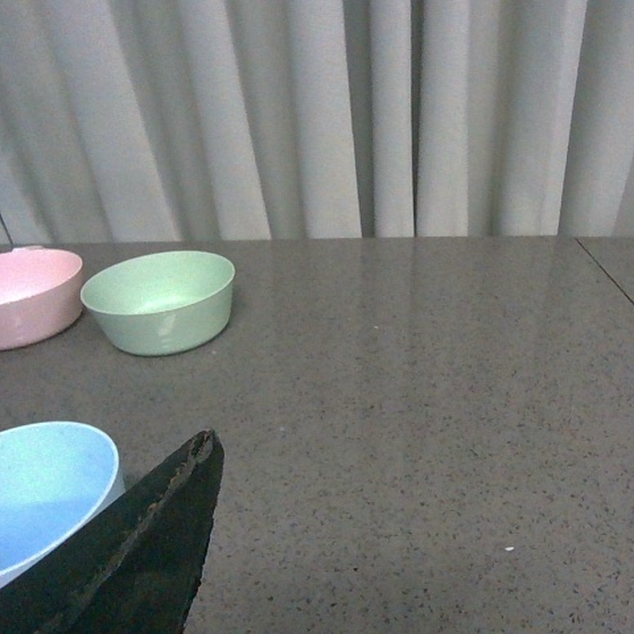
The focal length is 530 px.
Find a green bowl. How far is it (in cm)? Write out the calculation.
Pixel: (186, 313)
Edges: (83, 303), (231, 303)
Size in the image = 231 − 83 = 148 px
Physical size ≈ 11.1 cm
Depth = focal length × physical size ÷ size in the image = 530 × 11.1 ÷ 148 = 39.8 cm
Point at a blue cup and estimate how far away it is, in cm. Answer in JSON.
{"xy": [31, 482], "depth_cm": 22.3}
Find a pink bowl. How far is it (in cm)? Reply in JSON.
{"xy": [37, 276], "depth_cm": 48.0}
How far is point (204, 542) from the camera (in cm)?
9.1
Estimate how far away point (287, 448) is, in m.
0.318
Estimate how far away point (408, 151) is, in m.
0.593
